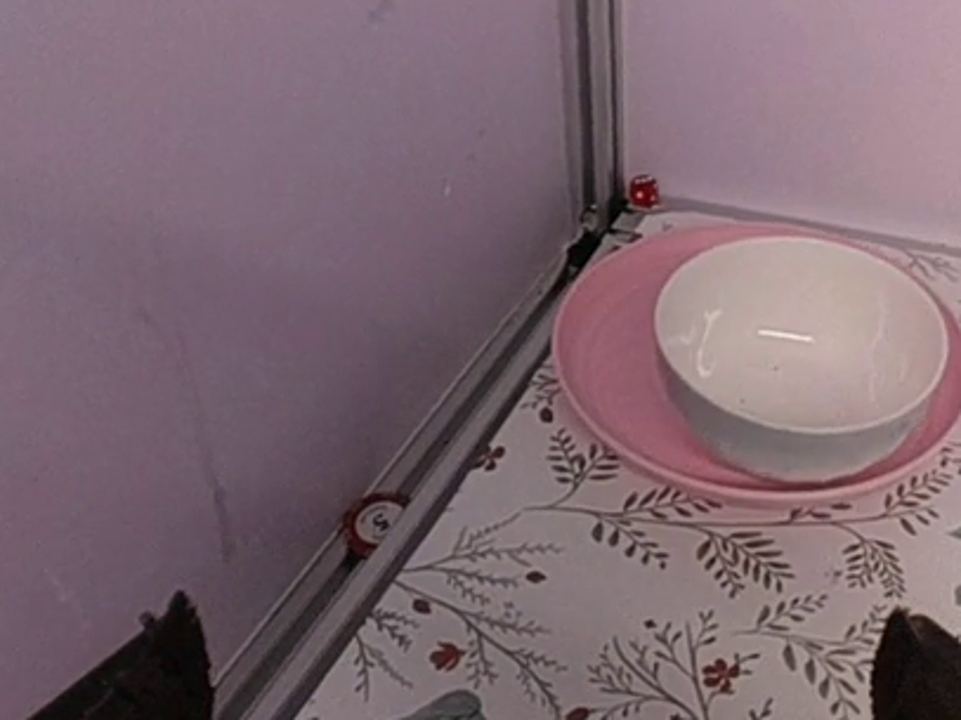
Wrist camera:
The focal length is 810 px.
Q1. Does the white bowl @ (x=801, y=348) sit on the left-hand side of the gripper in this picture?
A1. no

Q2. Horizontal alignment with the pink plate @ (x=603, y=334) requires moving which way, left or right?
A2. right

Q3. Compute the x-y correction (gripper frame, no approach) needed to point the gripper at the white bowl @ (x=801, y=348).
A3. 11.1 cm to the right / 8.9 cm down

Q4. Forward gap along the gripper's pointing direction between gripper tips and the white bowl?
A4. 22.4 cm

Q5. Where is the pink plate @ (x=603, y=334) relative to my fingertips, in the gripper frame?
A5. 2.8 cm to the right / 10.3 cm down / 26.2 cm forward

